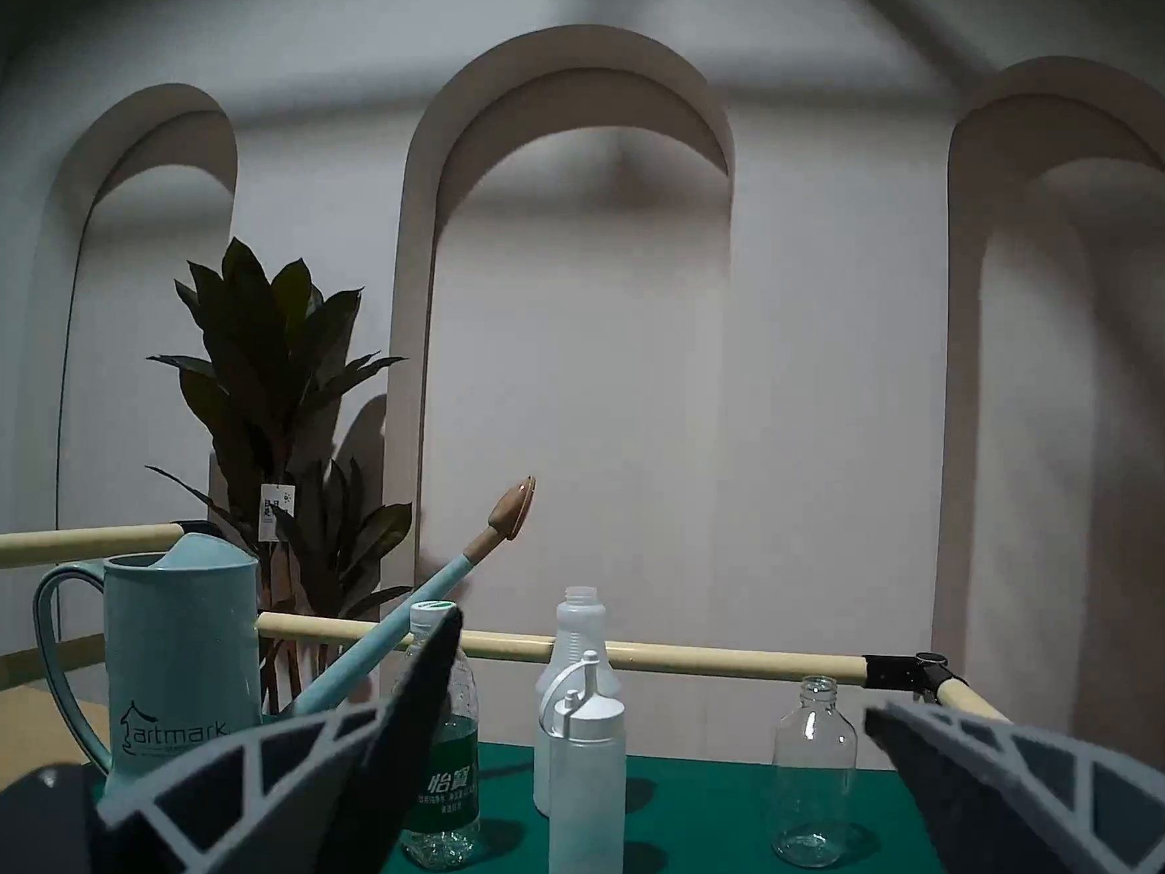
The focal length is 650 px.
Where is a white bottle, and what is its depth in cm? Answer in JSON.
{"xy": [589, 739], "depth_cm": 41.4}
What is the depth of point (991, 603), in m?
1.610
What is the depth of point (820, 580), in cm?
145.3
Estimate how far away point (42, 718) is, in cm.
63.3
